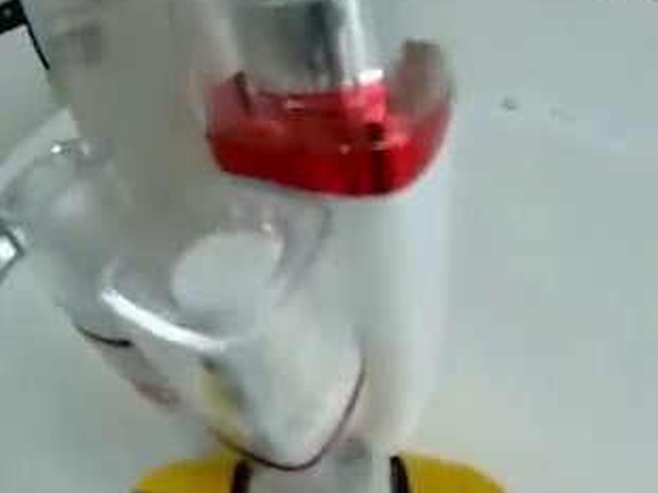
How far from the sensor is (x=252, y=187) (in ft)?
0.231

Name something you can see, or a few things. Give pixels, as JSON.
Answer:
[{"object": "red-collared clear bottle", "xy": [320, 210]}]

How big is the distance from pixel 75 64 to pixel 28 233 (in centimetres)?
4.0

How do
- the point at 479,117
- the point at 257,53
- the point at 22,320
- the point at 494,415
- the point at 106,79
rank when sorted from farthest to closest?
the point at 479,117, the point at 22,320, the point at 494,415, the point at 106,79, the point at 257,53

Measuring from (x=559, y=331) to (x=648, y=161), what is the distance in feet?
0.549

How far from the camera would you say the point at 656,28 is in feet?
1.435

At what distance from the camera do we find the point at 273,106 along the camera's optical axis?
2.50 inches

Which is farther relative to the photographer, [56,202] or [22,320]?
[22,320]

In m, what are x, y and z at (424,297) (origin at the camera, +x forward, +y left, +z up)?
(0.087, -0.019, -0.010)

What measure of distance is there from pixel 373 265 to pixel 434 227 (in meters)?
0.013

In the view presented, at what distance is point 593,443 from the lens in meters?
0.135

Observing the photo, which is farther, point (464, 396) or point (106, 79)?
point (464, 396)

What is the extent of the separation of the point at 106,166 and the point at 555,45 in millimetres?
453

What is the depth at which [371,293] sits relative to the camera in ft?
0.255

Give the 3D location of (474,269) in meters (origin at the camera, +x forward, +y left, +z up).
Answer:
(0.202, -0.069, -0.011)

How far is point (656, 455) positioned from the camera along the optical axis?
0.405 ft

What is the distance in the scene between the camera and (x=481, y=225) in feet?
0.726

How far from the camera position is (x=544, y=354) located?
0.165 m
